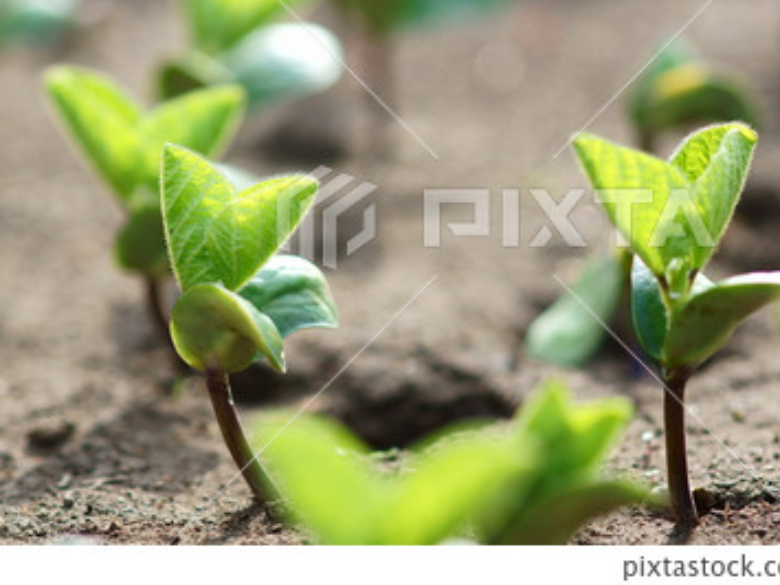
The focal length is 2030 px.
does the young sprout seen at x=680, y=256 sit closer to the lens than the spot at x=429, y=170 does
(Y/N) Y.
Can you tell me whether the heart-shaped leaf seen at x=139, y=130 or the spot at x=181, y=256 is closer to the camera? Going with the spot at x=181, y=256.
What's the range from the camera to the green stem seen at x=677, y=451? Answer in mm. Estimated at 346 mm.
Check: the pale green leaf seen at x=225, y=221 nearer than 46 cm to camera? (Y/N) Y.
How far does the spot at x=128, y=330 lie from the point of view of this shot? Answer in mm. Close to 463 mm.
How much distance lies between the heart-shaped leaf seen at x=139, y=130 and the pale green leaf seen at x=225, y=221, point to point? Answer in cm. approx 6.5 cm
